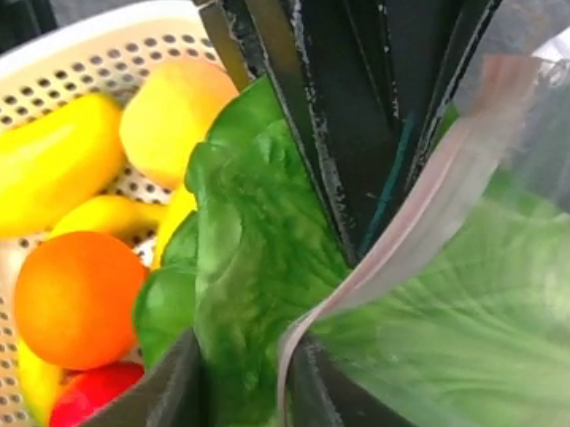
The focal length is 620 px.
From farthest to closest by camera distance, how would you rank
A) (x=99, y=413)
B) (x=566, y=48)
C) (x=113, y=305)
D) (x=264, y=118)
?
(x=566, y=48) → (x=113, y=305) → (x=264, y=118) → (x=99, y=413)

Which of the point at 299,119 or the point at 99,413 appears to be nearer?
the point at 99,413

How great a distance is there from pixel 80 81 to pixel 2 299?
0.15 m

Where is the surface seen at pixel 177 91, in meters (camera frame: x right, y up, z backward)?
(-0.063, 0.070, -0.362)

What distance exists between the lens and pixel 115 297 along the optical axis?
322mm

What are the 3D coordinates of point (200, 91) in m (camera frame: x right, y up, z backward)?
(-0.049, 0.070, -0.364)

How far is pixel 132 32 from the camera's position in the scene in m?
0.37

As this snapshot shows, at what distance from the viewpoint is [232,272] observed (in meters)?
0.15

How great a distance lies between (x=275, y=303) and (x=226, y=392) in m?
0.03

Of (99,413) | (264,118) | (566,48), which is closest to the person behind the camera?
(99,413)

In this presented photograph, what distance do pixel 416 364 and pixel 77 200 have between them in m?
0.28

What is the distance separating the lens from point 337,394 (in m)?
0.10

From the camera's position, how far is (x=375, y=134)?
0.520 ft

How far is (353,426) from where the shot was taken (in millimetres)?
88

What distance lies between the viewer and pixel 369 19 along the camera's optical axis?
148 millimetres

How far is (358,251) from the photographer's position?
0.16 metres

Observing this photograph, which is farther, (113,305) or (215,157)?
(113,305)

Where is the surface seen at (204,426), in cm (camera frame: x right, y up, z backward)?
(-1.7, -4.5, -12.7)

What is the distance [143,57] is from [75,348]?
0.591ft

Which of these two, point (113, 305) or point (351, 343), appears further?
point (113, 305)

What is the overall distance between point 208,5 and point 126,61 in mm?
227

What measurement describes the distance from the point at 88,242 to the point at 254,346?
0.21 meters

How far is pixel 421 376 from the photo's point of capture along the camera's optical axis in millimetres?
179
